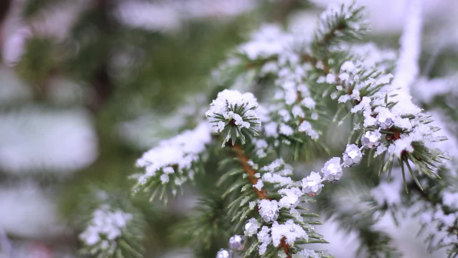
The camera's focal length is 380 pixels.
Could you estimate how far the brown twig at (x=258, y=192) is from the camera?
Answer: 6.8 in, roughly.
